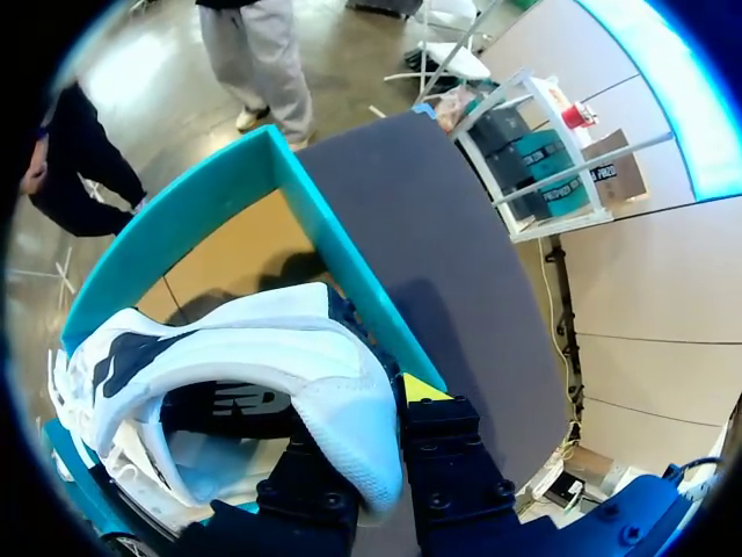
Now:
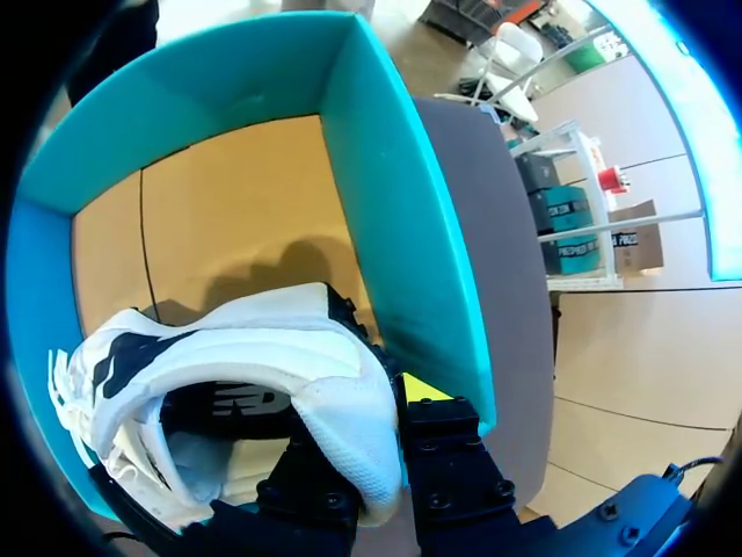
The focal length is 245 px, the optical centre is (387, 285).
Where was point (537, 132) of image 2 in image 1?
[496, 84]
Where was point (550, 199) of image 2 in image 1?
[521, 149]
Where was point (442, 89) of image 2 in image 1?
[390, 71]
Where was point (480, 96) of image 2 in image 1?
[427, 69]
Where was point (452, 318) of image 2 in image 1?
[397, 333]
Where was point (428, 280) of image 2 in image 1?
[379, 312]
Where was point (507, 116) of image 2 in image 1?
[459, 80]
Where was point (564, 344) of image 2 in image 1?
[575, 279]
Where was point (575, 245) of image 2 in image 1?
[558, 187]
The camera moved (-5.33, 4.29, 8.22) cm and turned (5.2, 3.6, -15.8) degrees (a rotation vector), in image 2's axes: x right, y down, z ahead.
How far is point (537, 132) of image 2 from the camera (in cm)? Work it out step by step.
Match in image 1: (496, 84)
Lens distortion: too large to triangulate
Depth ≈ 146.3 cm
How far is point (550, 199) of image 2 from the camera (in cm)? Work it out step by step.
Match in image 1: (521, 149)
Lens distortion: too large to triangulate
Depth ≈ 100.3 cm
